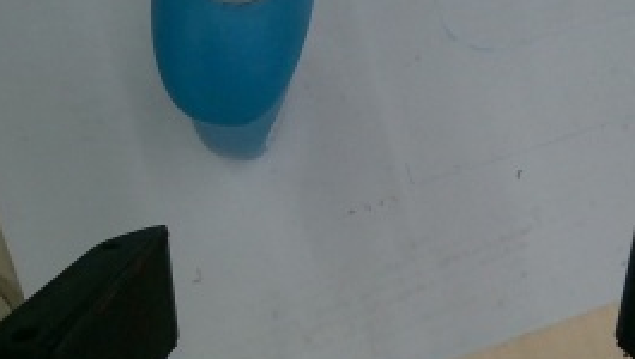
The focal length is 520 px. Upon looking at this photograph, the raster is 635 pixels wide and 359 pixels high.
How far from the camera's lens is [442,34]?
14.04 inches

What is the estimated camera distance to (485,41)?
360 millimetres

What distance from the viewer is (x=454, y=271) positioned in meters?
0.35

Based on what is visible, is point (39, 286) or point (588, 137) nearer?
point (39, 286)

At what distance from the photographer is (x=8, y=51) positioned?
32.8cm

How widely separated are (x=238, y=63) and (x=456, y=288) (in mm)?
241

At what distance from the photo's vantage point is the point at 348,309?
1.118 ft

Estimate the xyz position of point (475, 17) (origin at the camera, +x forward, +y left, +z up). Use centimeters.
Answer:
(36.0, -10.9, 11.0)

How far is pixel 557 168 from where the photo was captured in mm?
362

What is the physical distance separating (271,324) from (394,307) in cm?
8.2

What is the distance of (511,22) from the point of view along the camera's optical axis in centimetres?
36.3

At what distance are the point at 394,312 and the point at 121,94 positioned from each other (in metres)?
0.22

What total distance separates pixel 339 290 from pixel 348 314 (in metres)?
0.02

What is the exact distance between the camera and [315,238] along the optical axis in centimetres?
34.1

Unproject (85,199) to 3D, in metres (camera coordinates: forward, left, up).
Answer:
(0.328, 0.142, -0.013)

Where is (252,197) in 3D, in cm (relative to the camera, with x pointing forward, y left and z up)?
(33.8, 4.1, -1.2)

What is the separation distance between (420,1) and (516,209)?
0.16 meters

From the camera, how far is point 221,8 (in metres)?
0.17

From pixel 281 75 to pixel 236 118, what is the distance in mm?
23
